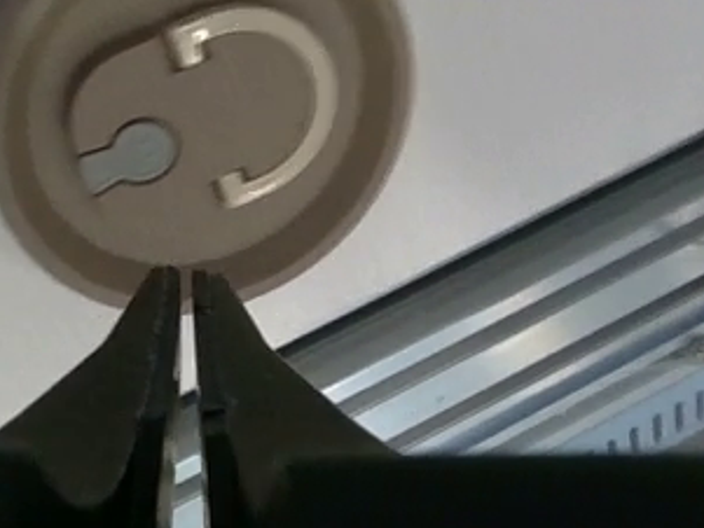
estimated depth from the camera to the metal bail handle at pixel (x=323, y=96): 9.6 inches.
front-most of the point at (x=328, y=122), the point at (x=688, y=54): The point at (x=328, y=122).
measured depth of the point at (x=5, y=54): 7.8 inches.
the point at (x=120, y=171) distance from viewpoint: 8.9 inches.
